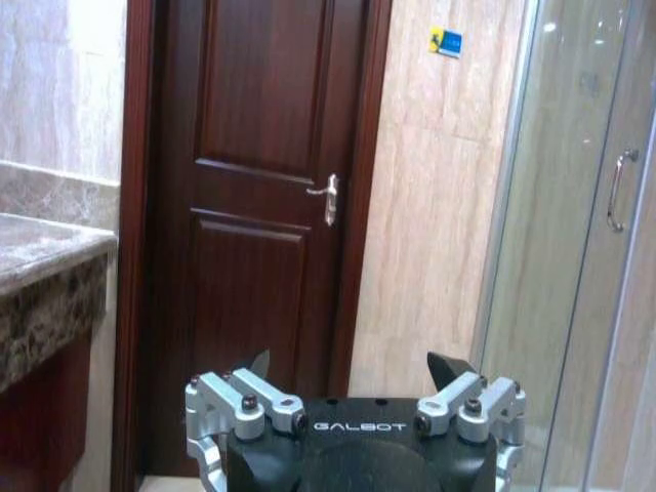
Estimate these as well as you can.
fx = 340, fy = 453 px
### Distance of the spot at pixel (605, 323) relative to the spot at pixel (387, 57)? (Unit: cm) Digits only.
85.5

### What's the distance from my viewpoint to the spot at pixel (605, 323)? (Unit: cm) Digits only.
86.9

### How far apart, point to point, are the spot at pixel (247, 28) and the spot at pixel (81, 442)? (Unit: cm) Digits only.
117.3

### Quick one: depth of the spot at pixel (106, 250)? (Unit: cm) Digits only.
97.6

